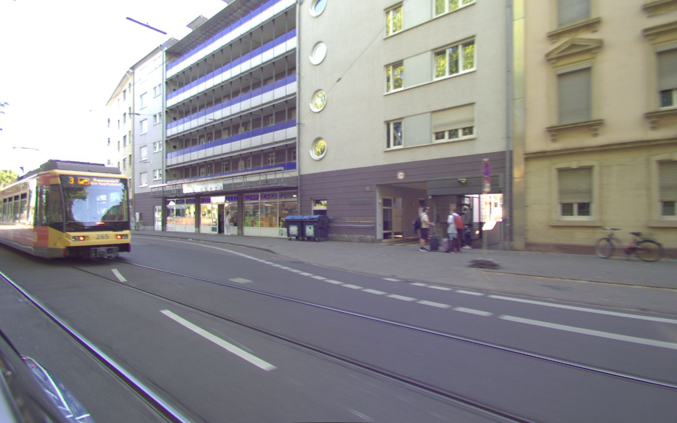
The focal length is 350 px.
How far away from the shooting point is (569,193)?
12.6 meters

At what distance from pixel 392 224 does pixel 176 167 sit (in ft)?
69.3

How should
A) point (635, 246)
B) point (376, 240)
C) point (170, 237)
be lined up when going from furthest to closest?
point (170, 237) → point (376, 240) → point (635, 246)

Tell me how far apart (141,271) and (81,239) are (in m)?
2.75

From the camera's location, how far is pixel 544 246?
12.9 metres

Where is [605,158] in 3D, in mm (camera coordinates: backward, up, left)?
(-11774, 1685, -9102)

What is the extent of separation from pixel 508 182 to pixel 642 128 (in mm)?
4180

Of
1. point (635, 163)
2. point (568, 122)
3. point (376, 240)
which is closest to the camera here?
point (635, 163)

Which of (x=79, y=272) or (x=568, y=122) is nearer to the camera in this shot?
(x=79, y=272)

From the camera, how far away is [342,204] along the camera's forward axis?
19237 mm

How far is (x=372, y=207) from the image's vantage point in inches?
704

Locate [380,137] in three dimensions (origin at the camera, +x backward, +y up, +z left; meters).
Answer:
(-17.64, 3.55, -2.36)

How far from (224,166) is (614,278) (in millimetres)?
28349

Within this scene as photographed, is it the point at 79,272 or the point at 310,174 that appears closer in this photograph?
the point at 79,272

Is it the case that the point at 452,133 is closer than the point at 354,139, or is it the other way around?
the point at 452,133

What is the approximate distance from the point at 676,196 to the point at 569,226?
2899 millimetres

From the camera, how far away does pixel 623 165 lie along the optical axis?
37.5ft

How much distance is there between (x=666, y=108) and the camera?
10.6 metres

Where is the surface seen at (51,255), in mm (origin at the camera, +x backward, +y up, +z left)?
(-10758, -1337, 8623)

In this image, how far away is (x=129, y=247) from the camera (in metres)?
11.6

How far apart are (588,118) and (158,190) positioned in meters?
34.8

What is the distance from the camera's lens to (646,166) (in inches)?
437

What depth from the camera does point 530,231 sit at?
13.2 metres
